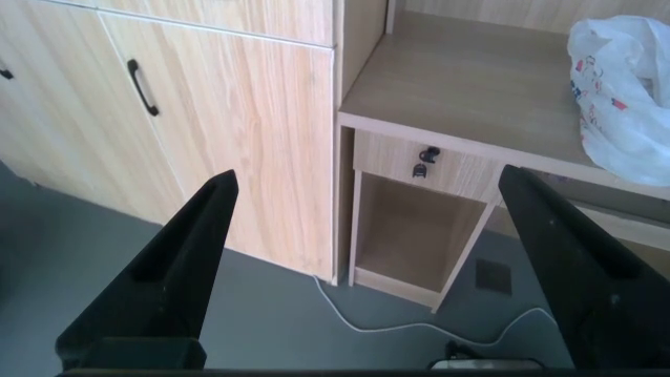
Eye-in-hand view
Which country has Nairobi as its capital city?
Nairobi is the capital city of Kenya.
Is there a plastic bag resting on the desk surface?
Yes, there is.
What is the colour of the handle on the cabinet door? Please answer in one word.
Black
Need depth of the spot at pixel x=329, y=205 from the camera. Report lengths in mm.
About 750 mm
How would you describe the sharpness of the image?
The image is somewhat soft, with fine details slightly blurred.
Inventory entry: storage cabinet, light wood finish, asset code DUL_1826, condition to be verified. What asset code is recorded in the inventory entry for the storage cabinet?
The recorded asset code is DUL_1826.
